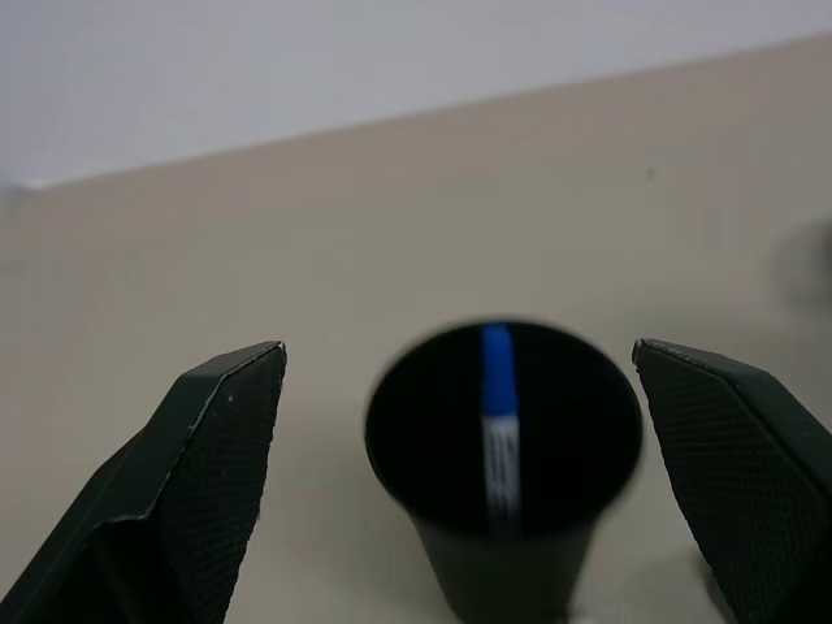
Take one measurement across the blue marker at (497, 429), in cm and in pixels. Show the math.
Actual size ≈ 1.2 cm
Endpoints: (483, 430), (519, 428)
Size in pixels = sqrt((519 - 483)^2 + (430 - 428)^2) = 36 px
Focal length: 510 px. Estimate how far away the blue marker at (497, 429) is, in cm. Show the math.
Distance = focal length * actual size / size in pixels = 510 * 1.2 / 36 = 17.0 cm
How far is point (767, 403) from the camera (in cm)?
6.9
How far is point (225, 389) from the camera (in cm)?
7.4
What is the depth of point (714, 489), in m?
0.076
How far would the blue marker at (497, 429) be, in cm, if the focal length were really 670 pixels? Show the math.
Distance = focal length * actual size / size in pixels = 670 * 1.2 / 36 = 22.3 cm
